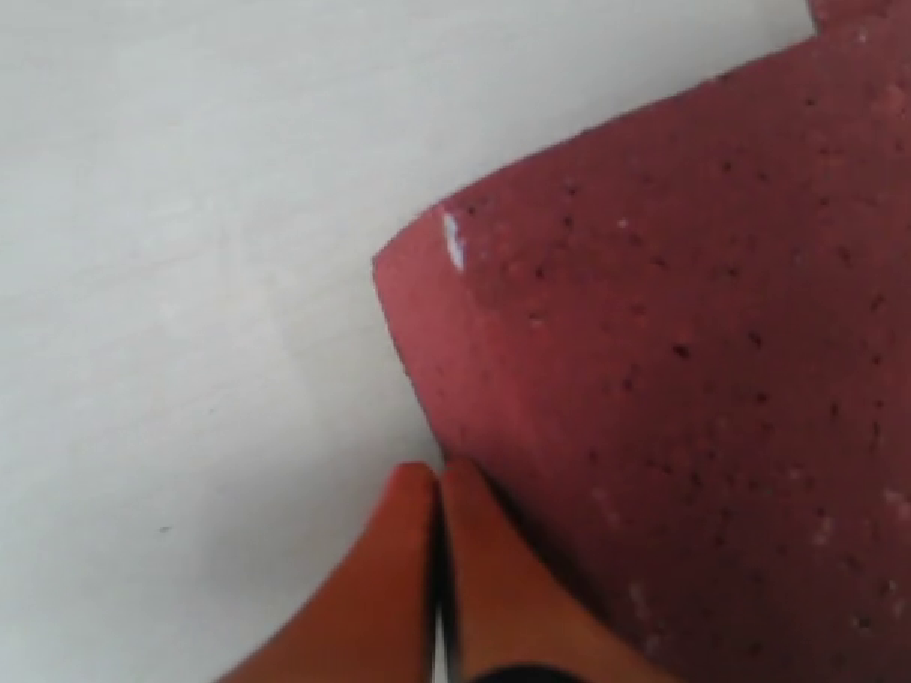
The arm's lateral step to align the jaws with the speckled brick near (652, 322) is 2.8 cm right.
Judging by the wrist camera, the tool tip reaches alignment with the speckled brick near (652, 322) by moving up.
